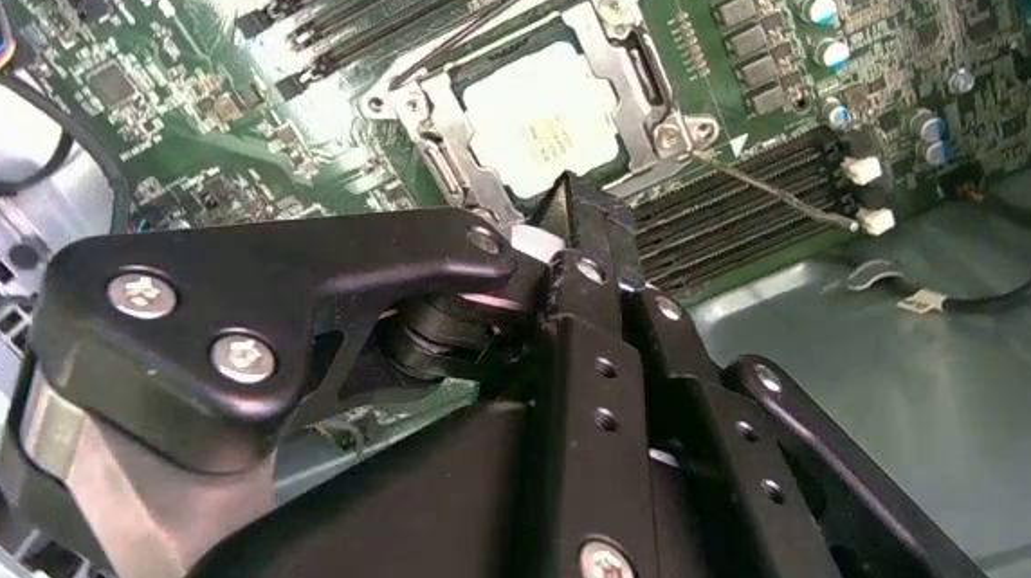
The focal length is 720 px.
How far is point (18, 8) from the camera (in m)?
0.223
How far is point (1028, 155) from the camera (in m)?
0.248
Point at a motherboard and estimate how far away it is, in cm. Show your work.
Pixel: (303, 24)
Endpoints: (18, 65), (1021, 65)
Span in pixels = 1021 - 18 = 1003 px
Actual span ~ 32.9 cm
Depth = focal length * actual span / span in pixels = 720 * 32.9 / 1003 = 23.6 cm
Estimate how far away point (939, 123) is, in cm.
23.5
